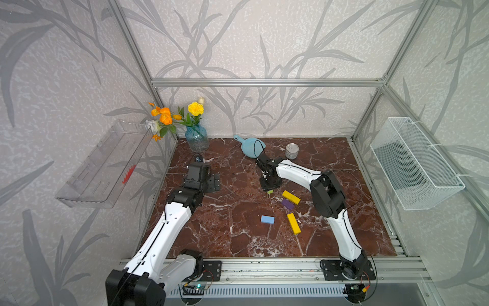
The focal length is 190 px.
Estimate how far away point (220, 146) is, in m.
1.189
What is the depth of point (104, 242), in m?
0.705
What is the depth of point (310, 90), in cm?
102.7
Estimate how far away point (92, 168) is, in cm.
64.6
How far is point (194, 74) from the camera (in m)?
0.947
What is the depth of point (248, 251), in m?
0.801
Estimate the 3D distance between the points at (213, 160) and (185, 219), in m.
0.612
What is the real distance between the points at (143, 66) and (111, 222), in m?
0.695
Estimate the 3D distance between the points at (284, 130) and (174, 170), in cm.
72.3
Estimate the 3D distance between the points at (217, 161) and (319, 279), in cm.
76.0
